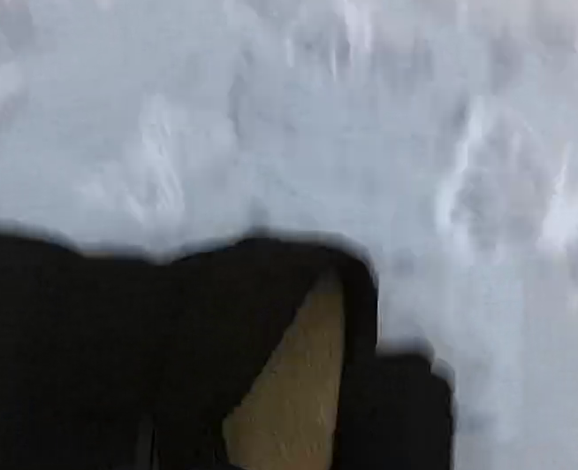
Input: Give me the range from the camera to the point at (380,101). Measure in cm.
Output: 24.5
Input: The point at (409,402) or the point at (422,333): which one is farther away from the camera?
Output: point at (422,333)
Input: Depth of the point at (1,349) from the viewer? Measure in cm.
Output: 17.2
Input: Give me the depth of the point at (34,366). Measure in cm.
Output: 16.8
Input: How far does the point at (479,289) lie from the point of view of this shot? Measure in cm.
Output: 18.7
Input: distance from the point at (380,101) to the point at (409,402)? Measure in cm.
Output: 14.3
